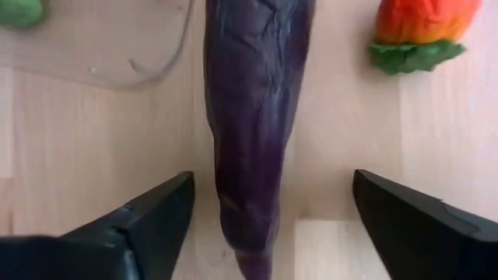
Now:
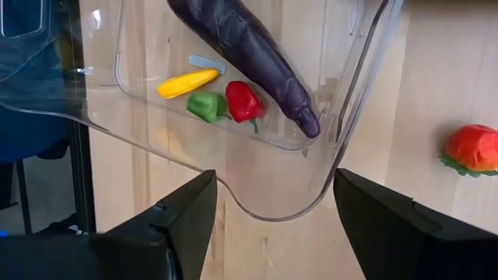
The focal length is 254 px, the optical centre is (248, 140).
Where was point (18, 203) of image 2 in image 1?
out of view
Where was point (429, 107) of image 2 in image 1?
out of view
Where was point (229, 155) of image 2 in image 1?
[22, 116]
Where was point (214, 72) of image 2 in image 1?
out of view
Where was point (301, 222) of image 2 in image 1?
hidden
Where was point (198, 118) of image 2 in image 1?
out of view
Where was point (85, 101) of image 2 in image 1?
out of view
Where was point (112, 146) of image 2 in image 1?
out of view
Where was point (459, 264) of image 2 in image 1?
on the gripper
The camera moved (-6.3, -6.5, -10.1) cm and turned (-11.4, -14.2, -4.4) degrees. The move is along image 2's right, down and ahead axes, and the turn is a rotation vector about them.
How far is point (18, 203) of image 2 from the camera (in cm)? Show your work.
Match in image 1: out of view, so can't triangulate
Estimated depth ≈ 134.3 cm
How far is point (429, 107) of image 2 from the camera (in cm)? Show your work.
Match in image 1: out of view, so can't triangulate
Estimated depth ≈ 19.0 cm
